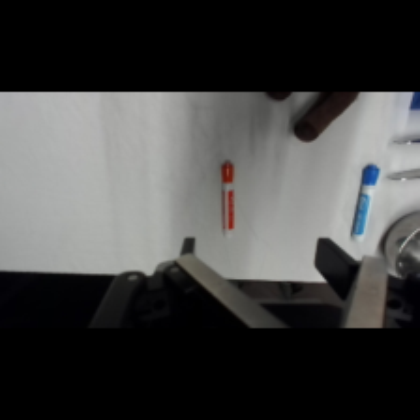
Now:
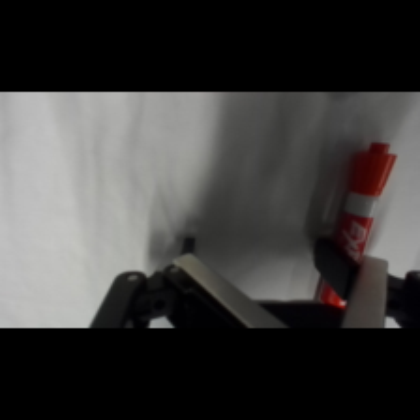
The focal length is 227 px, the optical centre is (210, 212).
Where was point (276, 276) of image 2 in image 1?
[282, 216]
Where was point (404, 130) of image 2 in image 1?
[322, 152]
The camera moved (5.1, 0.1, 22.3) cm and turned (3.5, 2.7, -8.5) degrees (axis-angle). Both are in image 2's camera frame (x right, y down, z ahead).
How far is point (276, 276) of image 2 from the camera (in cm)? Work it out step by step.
In image 1: (282, 216)
Lens distortion: small
Corrected for the turn = (282, 216) rotated by (-3.5, -2.7, 8.5) degrees = (268, 239)
Shift in y = 239 − 276 = -37 px
Pixels from centre = 239 − 212 = 27 px
Depth = (focal length × move down − pixels from centre × move ahead) / shift = (227 × 0.1 − 27 × 22.3) / (-37) = (22.7 − 602.1) / (-37) = -579.4 / (-37) = 15.7 cm
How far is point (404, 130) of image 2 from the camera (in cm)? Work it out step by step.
In image 1: (322, 152)
Lens distortion: small
Corrected for the turn = (322, 152) rotated by (-3.5, -2.7, 8.5) degrees = (314, 183)
Shift in x = 314 − 404 = -90 px
Pixels from centre = 314 − 210 = 104 px
Depth = (focal length × move right − pixels from centre × move ahead) / shift = (227 × 5.1 − 104 × 22.3) / (-90) = (1157.7 − 2319.2) / (-90) = -1161.5 / (-90) = 12.9 cm
